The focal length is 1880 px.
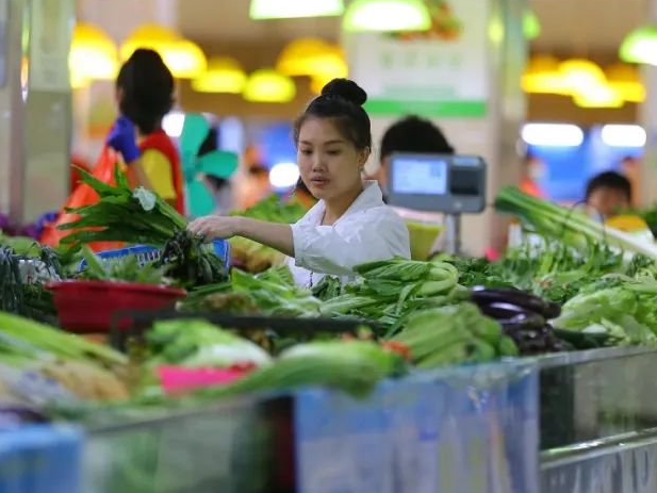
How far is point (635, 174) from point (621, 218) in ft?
48.9

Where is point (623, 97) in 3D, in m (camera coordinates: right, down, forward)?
(4.05, -2.05, 25.77)

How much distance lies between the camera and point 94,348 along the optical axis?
12.1 ft

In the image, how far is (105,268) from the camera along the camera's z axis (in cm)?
515

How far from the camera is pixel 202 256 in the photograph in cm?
524

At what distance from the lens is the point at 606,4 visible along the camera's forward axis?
26224mm

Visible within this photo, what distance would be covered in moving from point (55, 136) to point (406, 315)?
5268 mm

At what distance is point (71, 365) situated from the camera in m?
3.51

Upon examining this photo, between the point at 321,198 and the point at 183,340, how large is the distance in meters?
2.34

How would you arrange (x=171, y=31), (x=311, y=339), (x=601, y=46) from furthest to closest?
(x=601, y=46) → (x=171, y=31) → (x=311, y=339)

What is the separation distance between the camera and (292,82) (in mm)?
25619

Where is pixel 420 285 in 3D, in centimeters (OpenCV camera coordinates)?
(24, 10, 485)

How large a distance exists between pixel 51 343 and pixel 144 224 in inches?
73.5

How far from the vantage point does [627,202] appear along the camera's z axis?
12.3 meters

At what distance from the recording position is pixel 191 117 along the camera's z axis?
8883 millimetres

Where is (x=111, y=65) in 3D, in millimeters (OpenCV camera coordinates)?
(-2196, -1830, 19002)

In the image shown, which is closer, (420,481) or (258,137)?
(420,481)

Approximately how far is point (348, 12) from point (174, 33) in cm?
867

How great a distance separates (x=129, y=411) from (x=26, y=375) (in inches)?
14.6

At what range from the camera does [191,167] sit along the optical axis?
30.1ft

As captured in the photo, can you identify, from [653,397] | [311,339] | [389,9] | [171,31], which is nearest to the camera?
[311,339]

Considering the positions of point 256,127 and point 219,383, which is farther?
point 256,127

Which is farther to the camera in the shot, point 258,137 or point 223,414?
point 258,137
